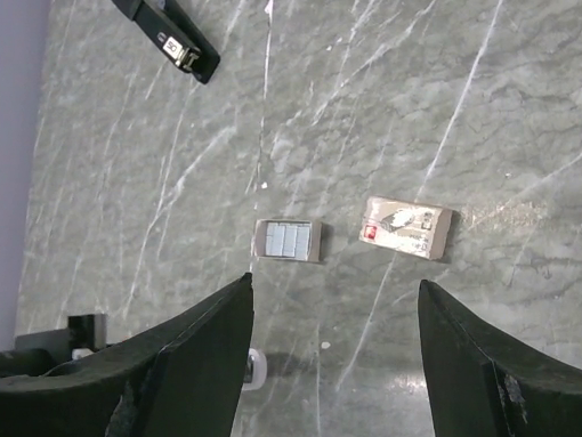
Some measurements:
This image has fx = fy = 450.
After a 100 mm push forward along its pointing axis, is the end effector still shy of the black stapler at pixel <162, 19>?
Yes.
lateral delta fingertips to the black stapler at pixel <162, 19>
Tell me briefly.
My estimate is 173 mm left.
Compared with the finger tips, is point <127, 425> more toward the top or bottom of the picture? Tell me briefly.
Point <127, 425> is closer to the bottom edge than the finger tips.
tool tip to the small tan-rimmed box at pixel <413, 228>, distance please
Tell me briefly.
136 mm in a straight line.
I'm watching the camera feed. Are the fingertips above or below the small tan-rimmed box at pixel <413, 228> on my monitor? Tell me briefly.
The fingertips appear below the small tan-rimmed box at pixel <413, 228> in the photo.
